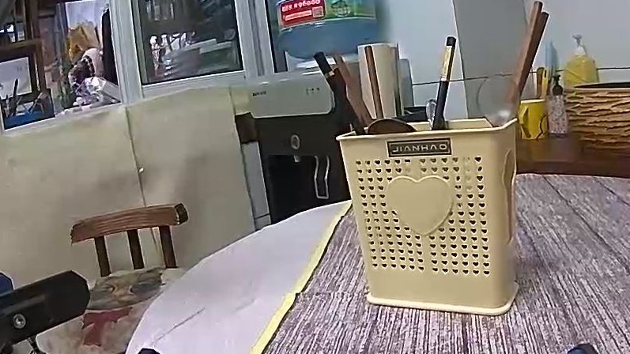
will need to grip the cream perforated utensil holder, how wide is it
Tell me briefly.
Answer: About 0.133 m.
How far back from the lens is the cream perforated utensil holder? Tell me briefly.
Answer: About 0.381 m.
